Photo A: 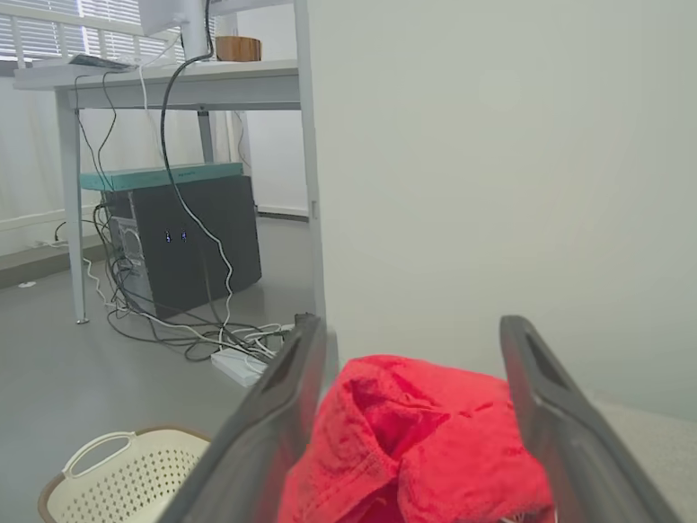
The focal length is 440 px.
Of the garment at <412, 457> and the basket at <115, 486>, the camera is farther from the basket.
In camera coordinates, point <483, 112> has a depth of 686 millimetres.
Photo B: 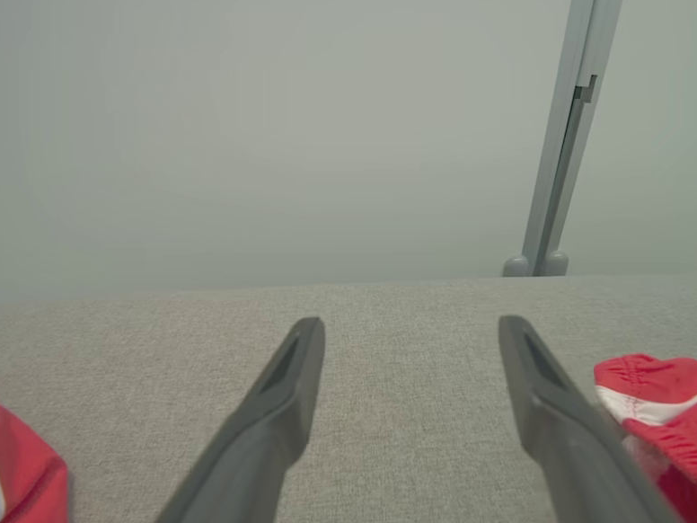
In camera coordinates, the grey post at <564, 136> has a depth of 597 millimetres.
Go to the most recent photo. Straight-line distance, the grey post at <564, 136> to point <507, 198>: 115 millimetres.
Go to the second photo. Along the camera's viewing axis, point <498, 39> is 534 millimetres out.
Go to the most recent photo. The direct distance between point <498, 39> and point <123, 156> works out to 480 millimetres.
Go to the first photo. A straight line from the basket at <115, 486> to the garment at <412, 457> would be 762 millimetres long.
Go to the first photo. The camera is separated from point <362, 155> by 817 millimetres.
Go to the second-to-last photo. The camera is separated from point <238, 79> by 1001 millimetres.
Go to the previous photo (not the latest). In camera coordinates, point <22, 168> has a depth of 2316 millimetres.
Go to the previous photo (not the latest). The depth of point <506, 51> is 648 millimetres.
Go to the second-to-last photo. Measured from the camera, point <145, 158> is 2723 millimetres away.
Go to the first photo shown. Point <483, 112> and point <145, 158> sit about 2459 millimetres from each other.
